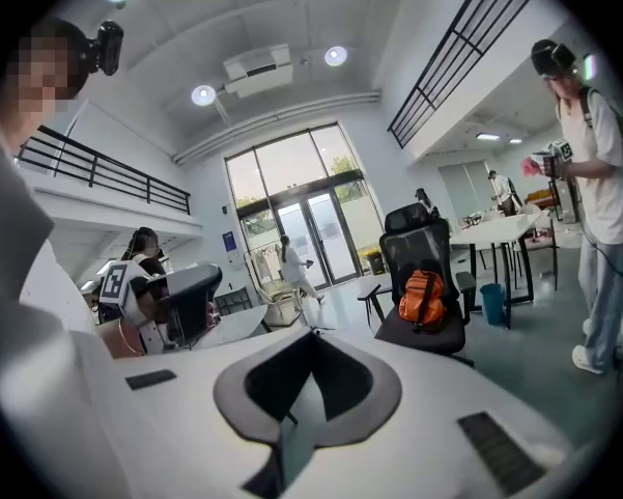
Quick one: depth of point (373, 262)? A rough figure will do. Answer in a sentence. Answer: In camera coordinates, point (373, 262) has a depth of 3.7 m.
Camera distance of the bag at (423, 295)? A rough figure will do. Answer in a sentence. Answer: Measured from the camera, the bag at (423, 295) is 0.9 m away.
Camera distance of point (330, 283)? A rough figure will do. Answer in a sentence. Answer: Point (330, 283) appears at a camera distance of 4.0 m.
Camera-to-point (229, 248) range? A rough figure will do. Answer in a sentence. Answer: From the viewpoint of this photo, point (229, 248) is 3.7 m away.
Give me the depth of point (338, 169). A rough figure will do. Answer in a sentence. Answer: Relative to the camera, point (338, 169) sits at a depth of 4.1 m.
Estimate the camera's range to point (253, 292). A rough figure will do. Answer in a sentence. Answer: Point (253, 292) appears at a camera distance of 3.7 m.
